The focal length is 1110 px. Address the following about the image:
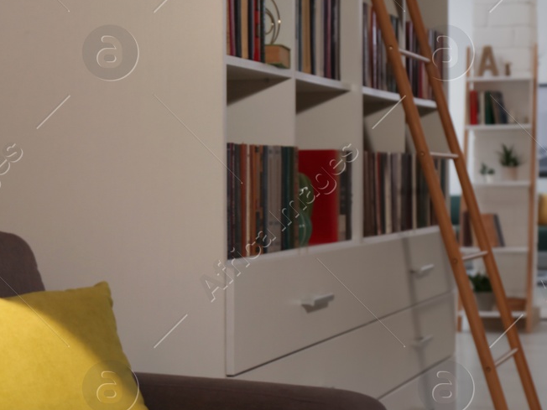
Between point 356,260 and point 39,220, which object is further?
point 356,260

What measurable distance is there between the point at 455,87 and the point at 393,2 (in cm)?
620

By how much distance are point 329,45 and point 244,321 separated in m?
0.90

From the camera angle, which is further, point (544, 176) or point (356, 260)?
point (544, 176)

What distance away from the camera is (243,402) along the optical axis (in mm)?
1979

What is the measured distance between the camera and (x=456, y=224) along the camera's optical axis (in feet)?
28.5

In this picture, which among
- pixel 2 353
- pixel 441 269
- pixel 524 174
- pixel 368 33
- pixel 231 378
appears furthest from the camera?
pixel 524 174

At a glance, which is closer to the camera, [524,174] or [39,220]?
[39,220]

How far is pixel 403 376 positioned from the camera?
10.1ft

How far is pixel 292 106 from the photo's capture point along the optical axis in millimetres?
2537

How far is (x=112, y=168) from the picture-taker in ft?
7.44

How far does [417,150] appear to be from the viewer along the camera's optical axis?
2.85 m

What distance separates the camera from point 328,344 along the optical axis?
8.57 feet

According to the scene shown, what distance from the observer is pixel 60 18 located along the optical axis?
2.32 metres

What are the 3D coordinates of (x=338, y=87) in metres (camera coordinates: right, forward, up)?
(0.16, 2.81, 0.30)

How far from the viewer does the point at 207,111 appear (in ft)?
7.13

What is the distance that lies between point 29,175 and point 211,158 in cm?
43

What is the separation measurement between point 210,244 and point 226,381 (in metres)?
0.28

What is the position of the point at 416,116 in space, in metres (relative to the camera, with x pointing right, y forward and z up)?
(0.36, 2.80, 0.22)

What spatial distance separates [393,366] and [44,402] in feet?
4.63

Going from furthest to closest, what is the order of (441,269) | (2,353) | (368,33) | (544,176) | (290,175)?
(544,176) → (441,269) → (368,33) → (290,175) → (2,353)

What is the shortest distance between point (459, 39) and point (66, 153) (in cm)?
678

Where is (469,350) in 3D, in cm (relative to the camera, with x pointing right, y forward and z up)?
(106, 600, -79)
